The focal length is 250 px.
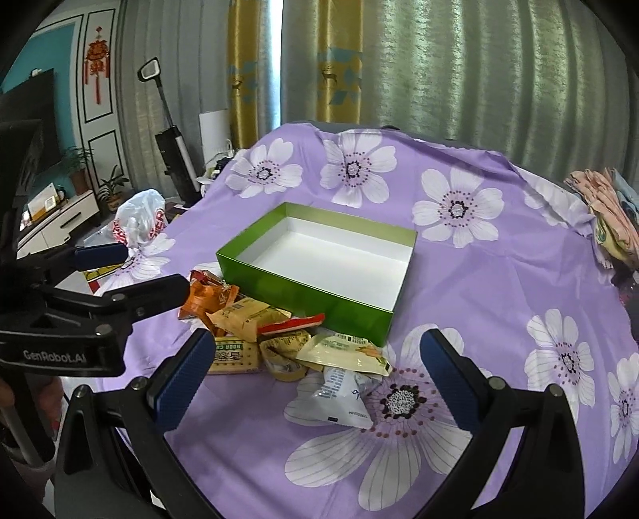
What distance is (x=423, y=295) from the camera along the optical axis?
36.7 centimetres

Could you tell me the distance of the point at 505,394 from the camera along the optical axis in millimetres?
55

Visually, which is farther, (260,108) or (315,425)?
(260,108)

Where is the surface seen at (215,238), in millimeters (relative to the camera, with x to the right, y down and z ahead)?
(-229, -49, 497)

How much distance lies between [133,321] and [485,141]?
1.16m

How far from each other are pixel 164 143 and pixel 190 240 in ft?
3.39

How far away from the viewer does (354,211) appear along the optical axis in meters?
0.62

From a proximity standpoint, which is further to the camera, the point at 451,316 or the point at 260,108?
the point at 260,108

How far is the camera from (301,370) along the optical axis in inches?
10.22

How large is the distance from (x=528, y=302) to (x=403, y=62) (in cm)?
97.2

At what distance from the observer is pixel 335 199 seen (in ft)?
2.23

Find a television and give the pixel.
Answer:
[44,100]

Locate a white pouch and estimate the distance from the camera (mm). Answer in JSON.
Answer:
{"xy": [340, 395], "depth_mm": 205}

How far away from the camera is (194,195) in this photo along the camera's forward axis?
4.520 feet

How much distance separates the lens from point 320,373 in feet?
0.88

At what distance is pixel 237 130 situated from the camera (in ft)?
3.79

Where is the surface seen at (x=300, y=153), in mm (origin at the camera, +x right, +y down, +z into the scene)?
(-61, -321, 684)

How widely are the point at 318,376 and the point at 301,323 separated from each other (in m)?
0.07

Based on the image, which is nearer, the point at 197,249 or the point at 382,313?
the point at 382,313
